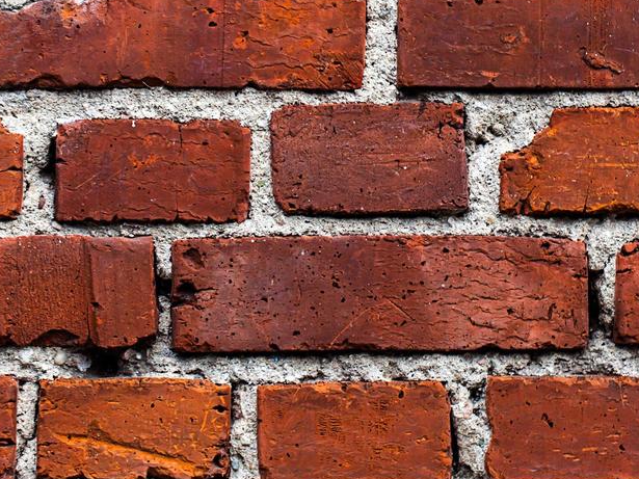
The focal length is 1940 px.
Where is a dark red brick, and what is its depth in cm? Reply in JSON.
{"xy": [377, 293], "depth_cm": 118.5}
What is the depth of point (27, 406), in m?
1.185
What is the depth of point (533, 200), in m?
1.189
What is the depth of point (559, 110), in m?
1.191
